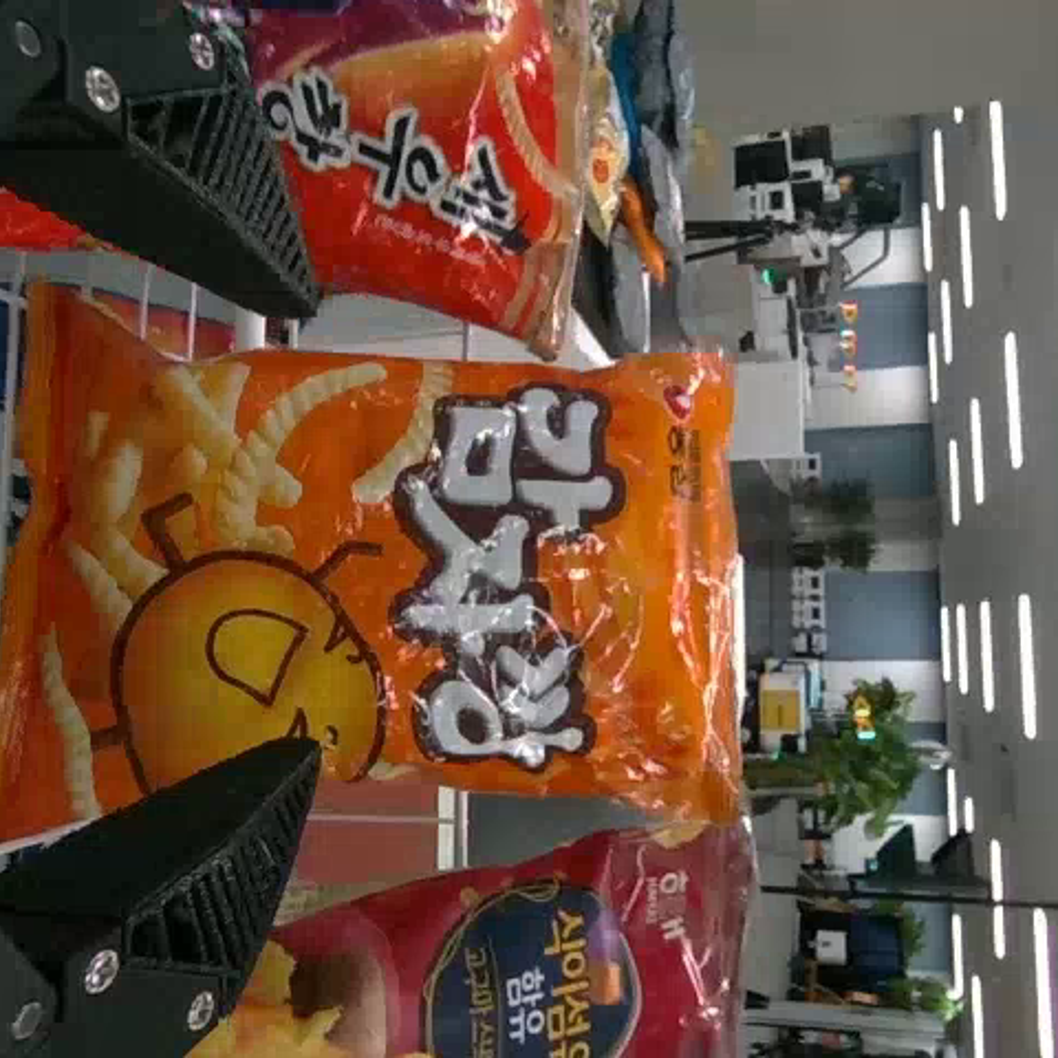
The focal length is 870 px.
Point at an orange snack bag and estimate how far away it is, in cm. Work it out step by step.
Location: (452, 571)
Edges: (12, 562), (732, 562)
Span in pixels = 732 - 12 = 720 px
True span ≈ 22.3 cm
Depth = focal length × true span / span in pixels = 870 × 22.3 / 720 = 26.9 cm
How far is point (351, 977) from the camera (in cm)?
25.3
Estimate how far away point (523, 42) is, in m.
0.30
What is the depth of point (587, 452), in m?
0.28
